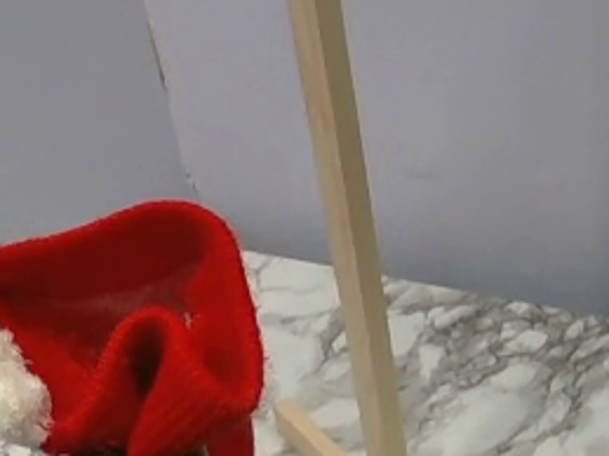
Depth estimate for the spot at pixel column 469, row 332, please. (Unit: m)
0.703 metres

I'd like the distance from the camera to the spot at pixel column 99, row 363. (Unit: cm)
13.8 centimetres

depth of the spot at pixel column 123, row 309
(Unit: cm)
14.3 centimetres

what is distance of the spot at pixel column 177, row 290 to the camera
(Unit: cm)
14.1 centimetres

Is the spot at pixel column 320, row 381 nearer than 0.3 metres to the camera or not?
no

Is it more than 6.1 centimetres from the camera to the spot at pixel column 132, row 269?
yes

